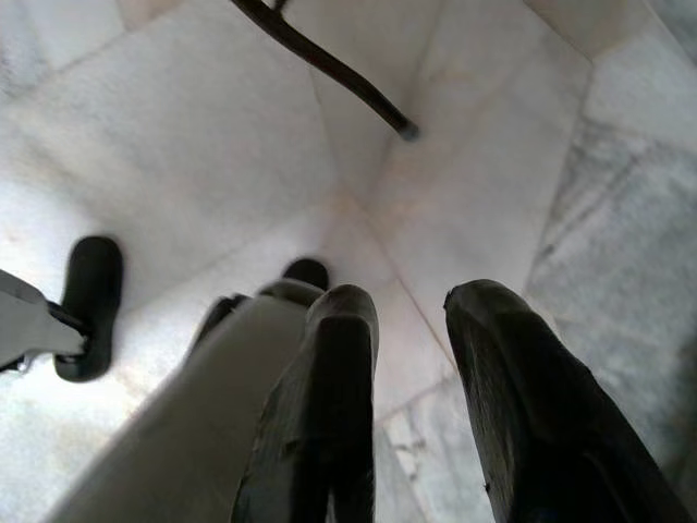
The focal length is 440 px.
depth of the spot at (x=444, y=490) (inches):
25.8
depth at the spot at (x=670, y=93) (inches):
25.7
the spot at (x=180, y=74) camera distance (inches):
23.6
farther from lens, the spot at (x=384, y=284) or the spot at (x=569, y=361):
spot at (x=384, y=284)
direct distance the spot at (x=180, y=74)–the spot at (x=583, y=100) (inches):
22.8
